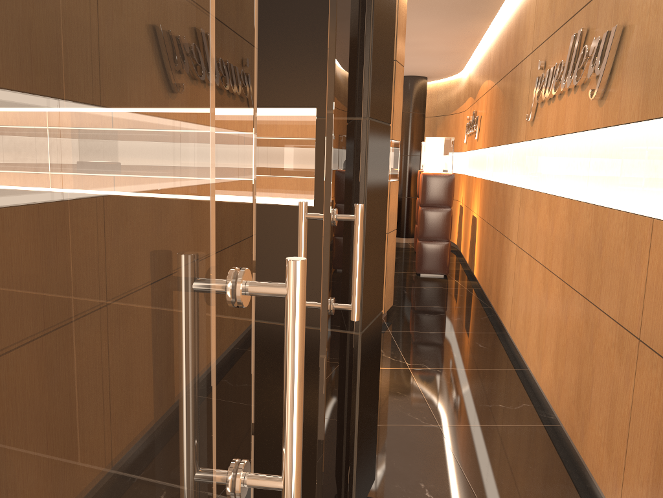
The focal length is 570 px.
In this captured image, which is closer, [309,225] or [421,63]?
[309,225]

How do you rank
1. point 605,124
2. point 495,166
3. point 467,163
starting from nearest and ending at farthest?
point 605,124, point 495,166, point 467,163

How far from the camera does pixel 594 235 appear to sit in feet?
10.1

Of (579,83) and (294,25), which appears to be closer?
(294,25)

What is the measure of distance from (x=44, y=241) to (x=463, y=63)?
33.4ft

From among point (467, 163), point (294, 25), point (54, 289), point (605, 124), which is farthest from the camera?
point (467, 163)

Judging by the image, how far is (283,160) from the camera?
2.40 m

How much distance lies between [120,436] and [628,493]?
266 cm

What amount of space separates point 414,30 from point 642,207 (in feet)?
18.2

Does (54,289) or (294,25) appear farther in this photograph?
(294,25)

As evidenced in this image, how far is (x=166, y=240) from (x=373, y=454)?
8.55ft

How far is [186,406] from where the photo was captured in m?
0.52

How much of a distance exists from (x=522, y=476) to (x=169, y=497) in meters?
3.01

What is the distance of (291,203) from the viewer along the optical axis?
7.93ft

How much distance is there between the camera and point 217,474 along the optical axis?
2.04 ft

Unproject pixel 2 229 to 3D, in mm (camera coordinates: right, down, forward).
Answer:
(-155, -9, 271)

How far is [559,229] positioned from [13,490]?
3.85m

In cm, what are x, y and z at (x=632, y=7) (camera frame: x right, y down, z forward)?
(141, -113, 268)

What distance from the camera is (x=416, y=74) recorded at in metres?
11.1

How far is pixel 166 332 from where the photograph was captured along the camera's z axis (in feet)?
1.53

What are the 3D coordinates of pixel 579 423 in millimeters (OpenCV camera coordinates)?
(1363, 954, 3152)

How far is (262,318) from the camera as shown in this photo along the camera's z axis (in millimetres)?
2528

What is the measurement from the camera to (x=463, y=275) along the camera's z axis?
8.56 metres
